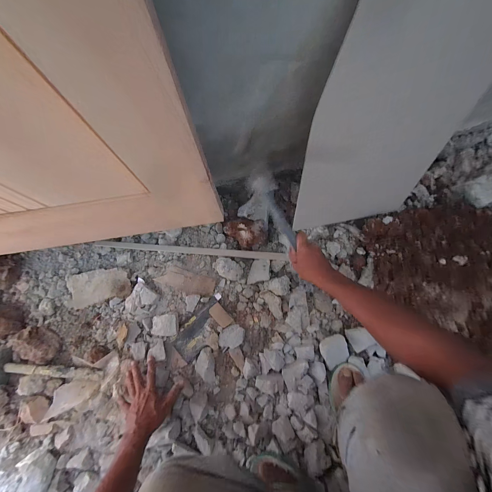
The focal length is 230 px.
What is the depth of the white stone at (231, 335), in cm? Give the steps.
Edges: (218, 336), (244, 336)
Actual span ≈ 7.1 cm
Span in the image = 244 − 218 = 26 px
Distance = focal length × actual span / span in the image = 230 × 7.1 / 26 = 62.8 cm
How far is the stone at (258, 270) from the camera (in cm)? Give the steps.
Edges: (258, 259), (258, 282)
Actual span ≈ 6.8 cm
Span in the image = 282 − 259 = 23 px
Distance = focal length × actual span / span in the image = 230 × 6.8 / 23 = 68.0 cm
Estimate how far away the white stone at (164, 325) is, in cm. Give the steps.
Edges: (152, 325), (178, 325)
Actual span ≈ 7.0 cm
Span in the image = 178 − 152 = 26 px
Distance = focal length × actual span / span in the image = 230 × 7.0 / 26 = 61.9 cm
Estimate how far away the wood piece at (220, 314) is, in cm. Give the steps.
Edges: (211, 306), (229, 325)
Actual span ≈ 7.2 cm
Span in the image = √((229 − 211)² + (325 − 306)²) = 26 px
Distance = focal length × actual span / span in the image = 230 × 7.2 / 26 = 63.7 cm
